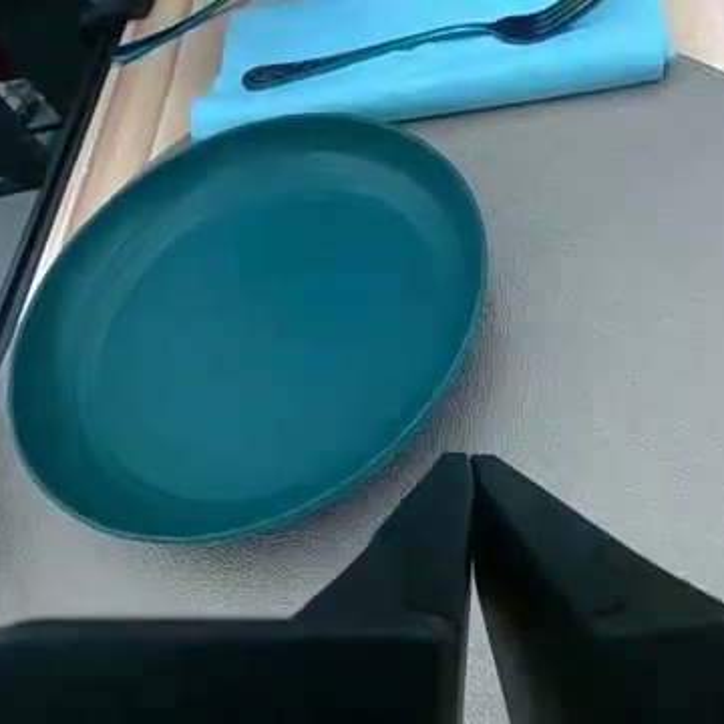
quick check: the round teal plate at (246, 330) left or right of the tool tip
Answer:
left
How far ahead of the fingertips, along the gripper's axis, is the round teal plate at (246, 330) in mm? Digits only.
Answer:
166
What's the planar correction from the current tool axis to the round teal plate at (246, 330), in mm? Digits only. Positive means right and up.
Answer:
-78, -27
